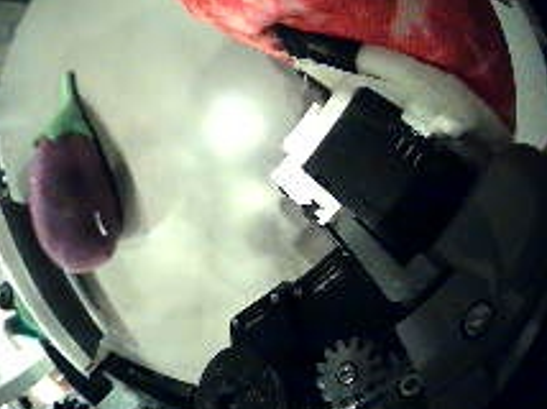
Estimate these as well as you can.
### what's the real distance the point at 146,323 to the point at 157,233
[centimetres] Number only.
18.9

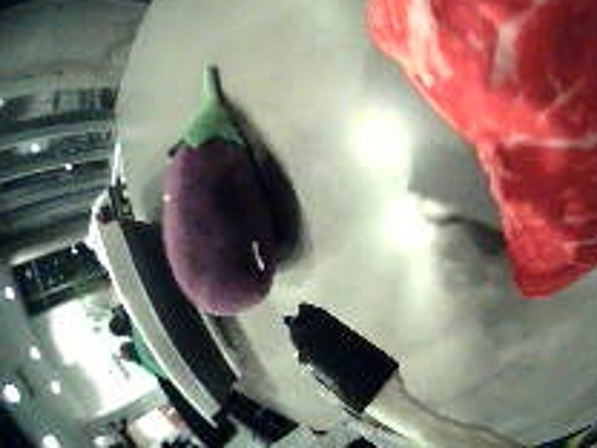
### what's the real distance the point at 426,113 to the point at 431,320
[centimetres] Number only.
13.4

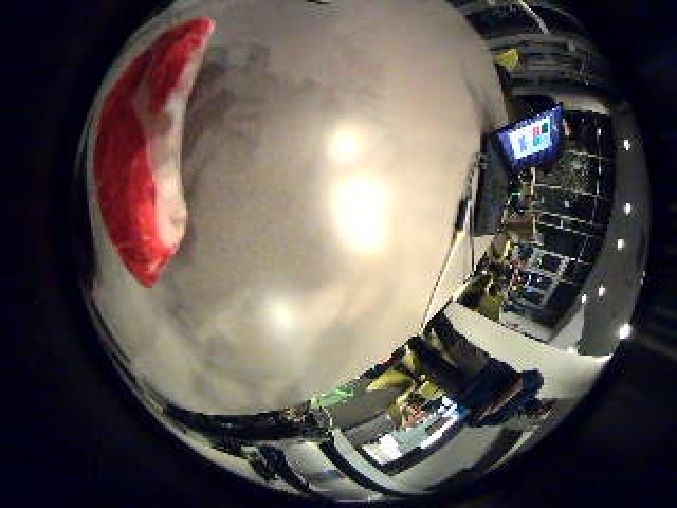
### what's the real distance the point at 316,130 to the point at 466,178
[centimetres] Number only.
30.1

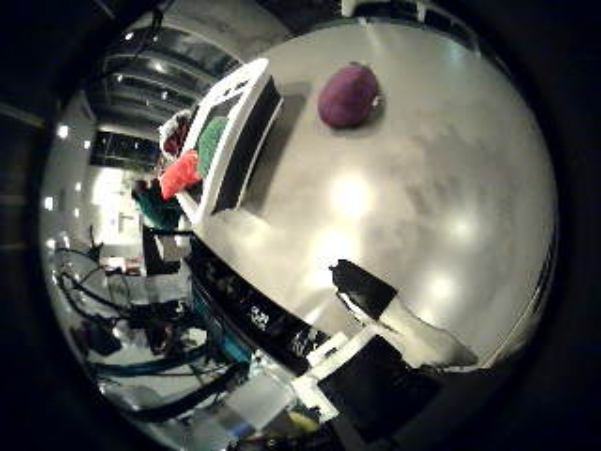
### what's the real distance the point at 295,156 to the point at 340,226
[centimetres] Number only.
16.6

